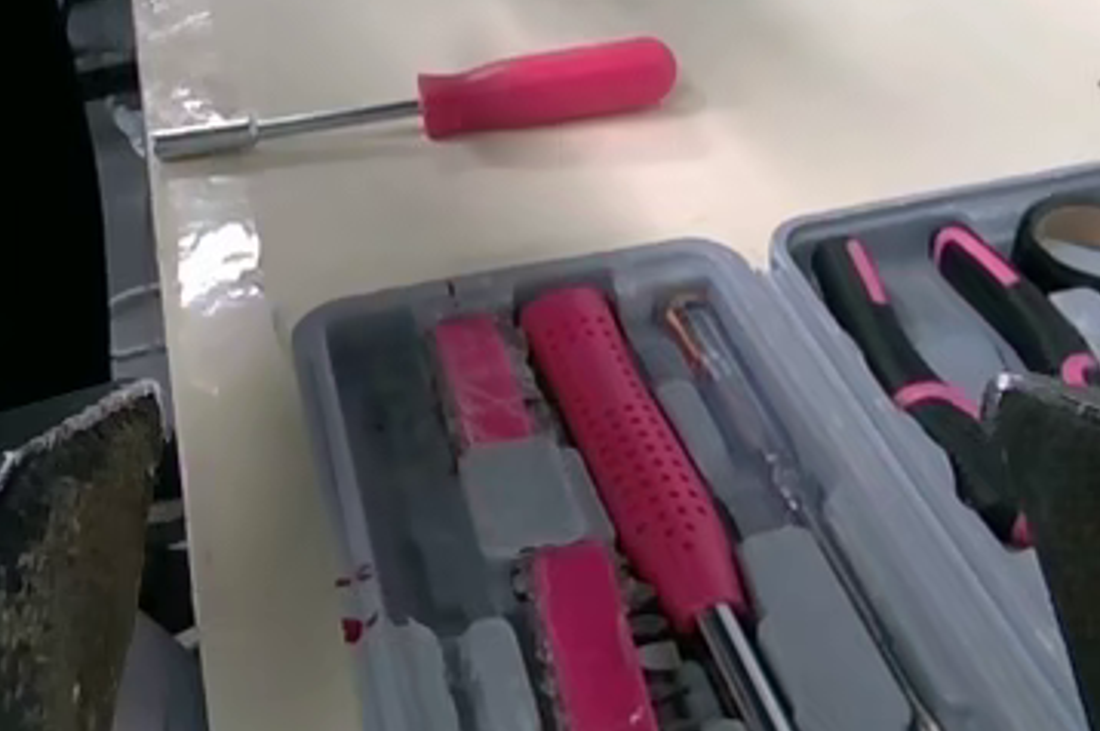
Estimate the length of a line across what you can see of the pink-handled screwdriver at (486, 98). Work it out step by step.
True size: about 17.2 cm
Opposite edges: (159, 153), (674, 68)
Size in the image = sqrt((674 - 159)^2 + (153 - 68)^2) = 522 px
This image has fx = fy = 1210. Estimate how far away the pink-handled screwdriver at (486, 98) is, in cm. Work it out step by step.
Depth = focal length * true size / size in the image = 1210 * 17.2 / 522 = 39.9 cm
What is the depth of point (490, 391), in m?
0.28
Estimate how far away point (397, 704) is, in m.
0.22
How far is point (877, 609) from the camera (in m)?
0.24
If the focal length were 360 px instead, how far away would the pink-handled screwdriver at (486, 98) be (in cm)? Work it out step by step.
Depth = focal length * true size / size in the image = 360 * 17.2 / 522 = 11.9 cm
